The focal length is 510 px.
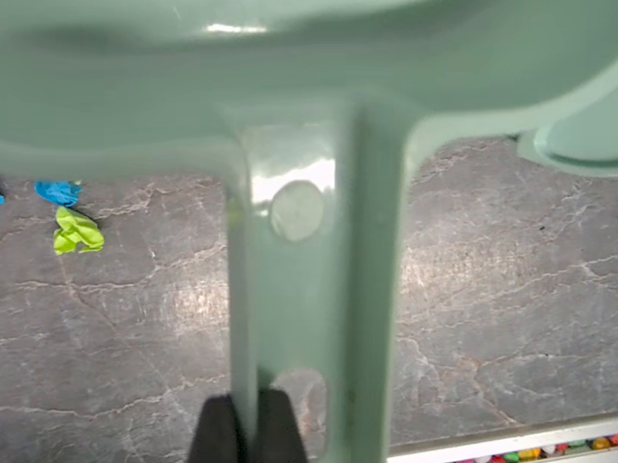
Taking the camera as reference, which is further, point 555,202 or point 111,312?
point 555,202

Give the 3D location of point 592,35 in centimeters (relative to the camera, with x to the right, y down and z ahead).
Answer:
(4.8, -3.2, 9.1)

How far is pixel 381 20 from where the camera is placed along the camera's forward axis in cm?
9.6

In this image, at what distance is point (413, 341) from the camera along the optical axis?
331mm

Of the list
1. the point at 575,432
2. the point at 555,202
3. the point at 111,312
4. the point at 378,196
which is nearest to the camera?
the point at 378,196

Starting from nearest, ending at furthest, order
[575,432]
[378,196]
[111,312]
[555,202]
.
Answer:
[378,196], [111,312], [555,202], [575,432]

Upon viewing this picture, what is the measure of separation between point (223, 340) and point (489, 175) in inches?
7.01

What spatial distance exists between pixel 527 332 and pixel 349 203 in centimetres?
29.0

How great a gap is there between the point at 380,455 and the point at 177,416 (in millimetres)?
241

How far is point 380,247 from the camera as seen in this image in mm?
87

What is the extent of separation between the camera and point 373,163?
0.083 m

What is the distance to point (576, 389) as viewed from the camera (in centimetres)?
35.9

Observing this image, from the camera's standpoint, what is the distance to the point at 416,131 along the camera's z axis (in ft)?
0.258

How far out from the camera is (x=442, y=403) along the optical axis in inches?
13.59

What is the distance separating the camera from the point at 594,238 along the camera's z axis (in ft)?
1.098

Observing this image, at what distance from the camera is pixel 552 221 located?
0.327m

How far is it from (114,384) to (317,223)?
26.2 centimetres

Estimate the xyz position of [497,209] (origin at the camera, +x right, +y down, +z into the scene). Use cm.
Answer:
(10.7, -1.5, 31.8)

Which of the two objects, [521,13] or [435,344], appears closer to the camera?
[521,13]

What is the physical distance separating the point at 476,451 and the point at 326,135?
32.6cm

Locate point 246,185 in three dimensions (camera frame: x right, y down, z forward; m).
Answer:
(-0.009, -0.006, 0.072)

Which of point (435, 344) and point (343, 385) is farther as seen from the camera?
point (435, 344)
